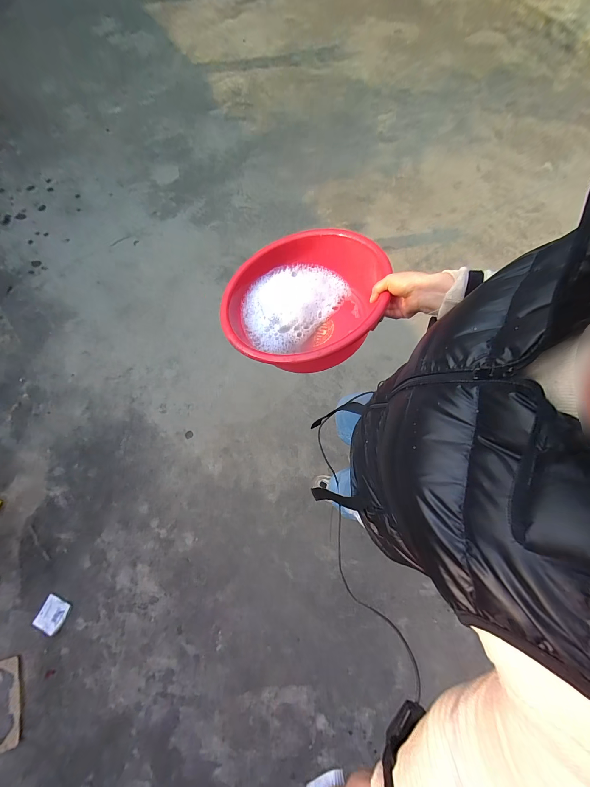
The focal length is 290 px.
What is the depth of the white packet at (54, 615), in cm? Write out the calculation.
Opposite edges: (62, 599), (42, 633)
Actual span ~ 15.5 cm
Span in pixels = sqrt((62 - 42)**2 + (633 - 599)**2) = 39 px
Depth = focal length * actual span / span in pixels = 290 * 15.5 / 39 = 115.3 cm
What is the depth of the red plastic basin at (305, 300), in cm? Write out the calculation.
Opposite edges: (221, 300), (388, 300)
Actual span ~ 37.0 cm
Span in pixels = 388 - 221 = 167 px
Depth = focal length * actual span / span in pixels = 290 * 37.0 / 167 = 64.3 cm
